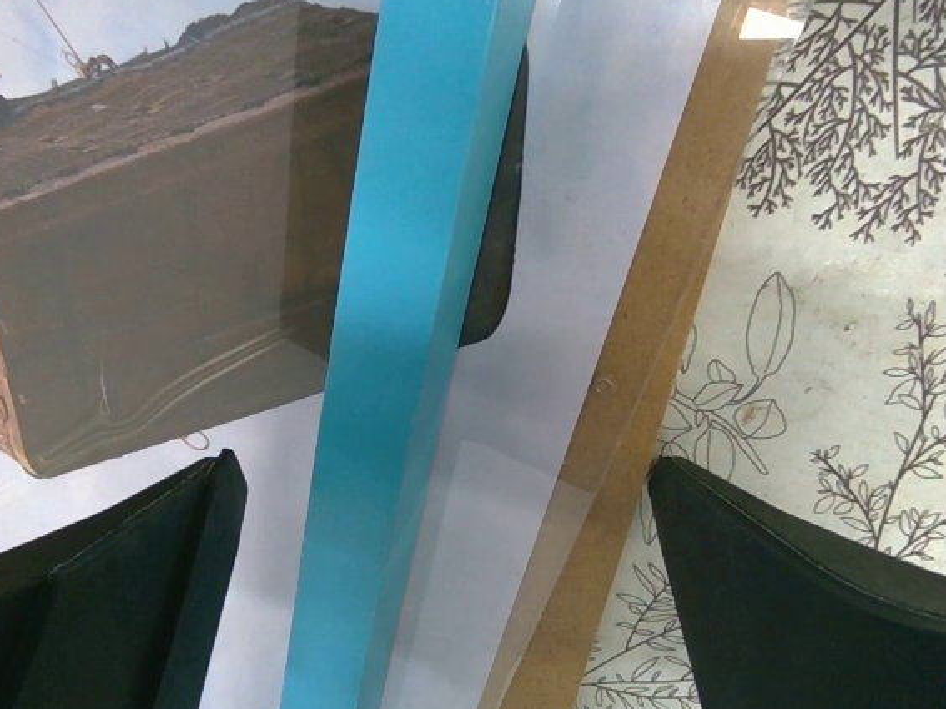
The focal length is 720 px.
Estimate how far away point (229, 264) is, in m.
0.165
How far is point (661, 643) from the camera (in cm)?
16.7
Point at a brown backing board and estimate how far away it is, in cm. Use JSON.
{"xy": [531, 688], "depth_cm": 18.0}
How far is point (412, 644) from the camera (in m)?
0.187
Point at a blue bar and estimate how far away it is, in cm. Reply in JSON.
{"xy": [452, 24], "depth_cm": 11.1}
